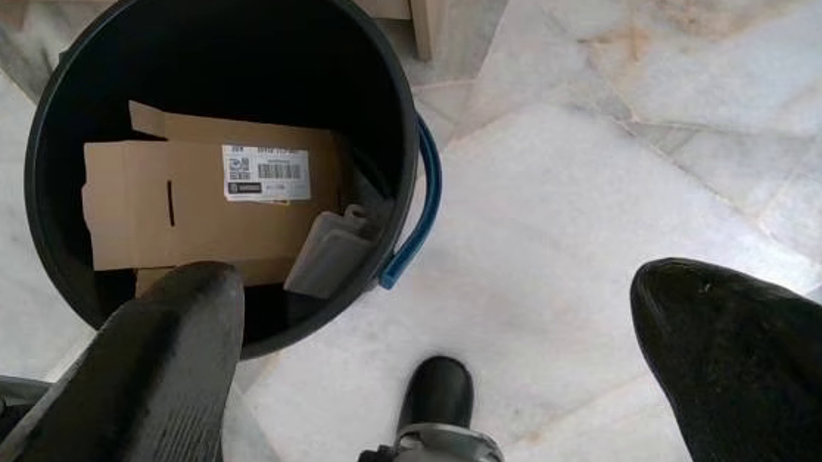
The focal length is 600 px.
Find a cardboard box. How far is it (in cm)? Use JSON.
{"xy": [158, 211], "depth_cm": 50.5}
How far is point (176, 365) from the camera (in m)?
0.070
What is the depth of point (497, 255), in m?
0.646
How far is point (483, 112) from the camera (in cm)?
66.1
